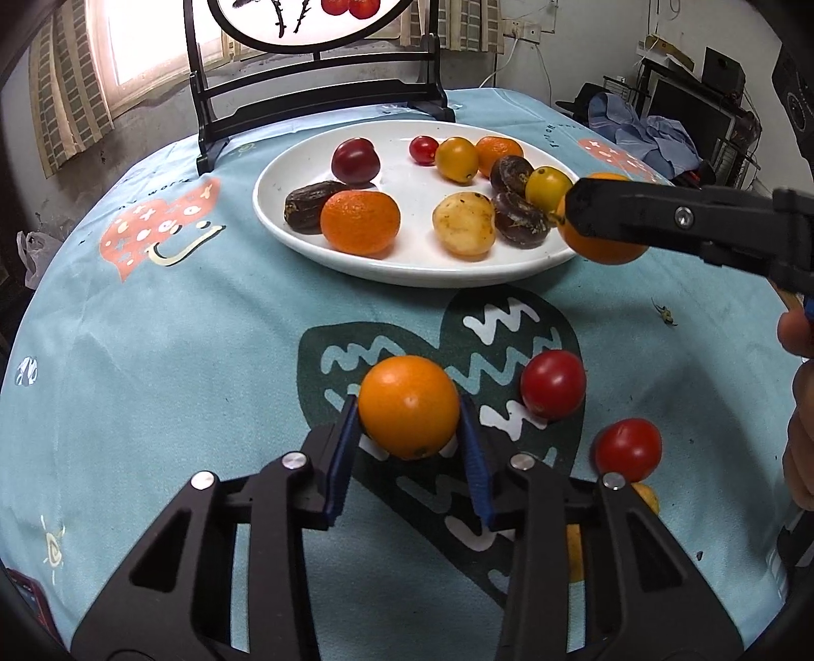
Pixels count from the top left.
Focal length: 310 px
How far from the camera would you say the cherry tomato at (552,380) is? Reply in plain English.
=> The distance from the camera to the cherry tomato at (552,380) is 114 millimetres.
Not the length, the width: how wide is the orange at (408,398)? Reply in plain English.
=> For the orange at (408,398), the width is 35 millimetres.
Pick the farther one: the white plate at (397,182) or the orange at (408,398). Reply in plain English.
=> Comparing the white plate at (397,182) with the orange at (408,398), the object at greater depth is the white plate.
